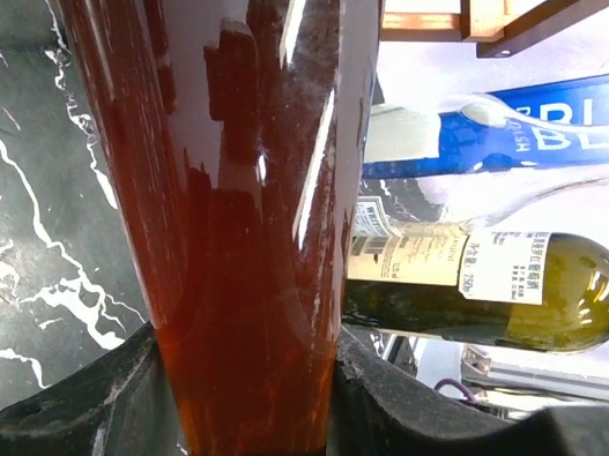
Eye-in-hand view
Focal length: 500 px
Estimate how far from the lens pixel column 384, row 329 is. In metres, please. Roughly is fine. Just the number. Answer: 0.36
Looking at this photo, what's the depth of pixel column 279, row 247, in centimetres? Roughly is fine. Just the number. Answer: 9
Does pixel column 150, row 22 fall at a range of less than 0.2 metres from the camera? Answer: Yes
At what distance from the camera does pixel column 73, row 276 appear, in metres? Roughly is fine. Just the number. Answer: 0.23
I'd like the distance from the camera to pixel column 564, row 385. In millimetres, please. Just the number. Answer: 760
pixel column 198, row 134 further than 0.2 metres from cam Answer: No
